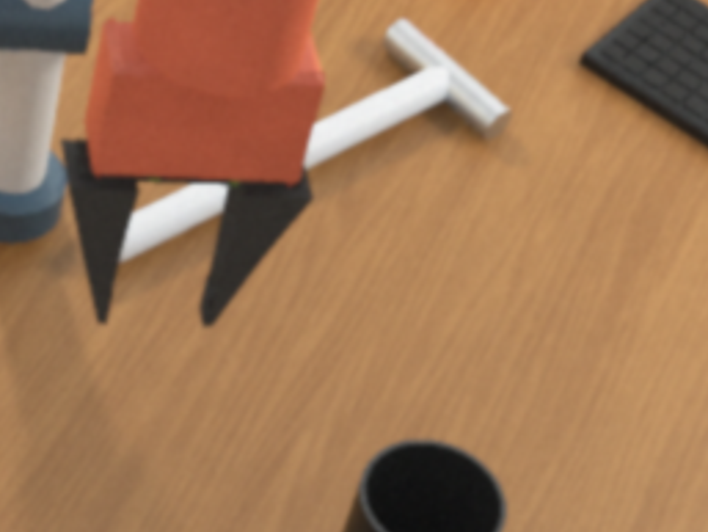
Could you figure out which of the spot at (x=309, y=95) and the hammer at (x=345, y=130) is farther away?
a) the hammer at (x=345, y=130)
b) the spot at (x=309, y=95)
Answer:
a
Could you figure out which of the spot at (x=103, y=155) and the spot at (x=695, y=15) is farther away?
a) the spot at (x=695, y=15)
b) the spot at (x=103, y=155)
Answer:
a
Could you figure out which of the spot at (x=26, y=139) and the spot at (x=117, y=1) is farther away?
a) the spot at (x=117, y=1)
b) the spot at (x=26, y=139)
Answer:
a
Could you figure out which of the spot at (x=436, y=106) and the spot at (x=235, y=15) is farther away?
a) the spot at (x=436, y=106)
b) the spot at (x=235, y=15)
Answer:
a
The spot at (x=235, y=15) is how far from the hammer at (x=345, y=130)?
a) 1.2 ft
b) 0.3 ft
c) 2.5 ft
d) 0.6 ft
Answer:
c
